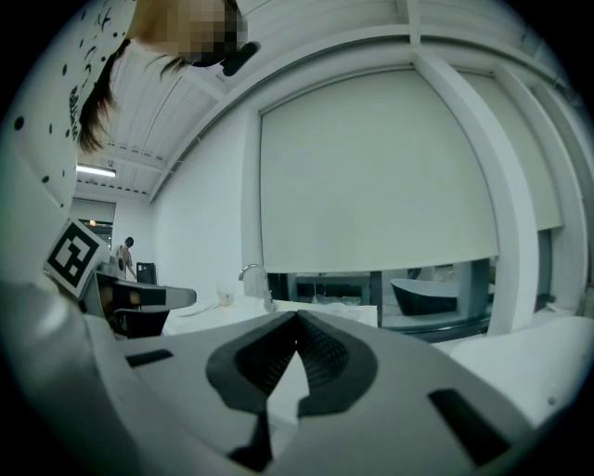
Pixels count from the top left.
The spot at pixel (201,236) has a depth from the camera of 1.129 metres.
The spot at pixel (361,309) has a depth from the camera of 0.548 metres.
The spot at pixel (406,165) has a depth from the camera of 0.620 metres.
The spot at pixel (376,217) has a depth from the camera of 0.697 metres.
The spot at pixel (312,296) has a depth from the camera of 1.414 metres.
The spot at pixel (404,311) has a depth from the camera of 1.091 metres.
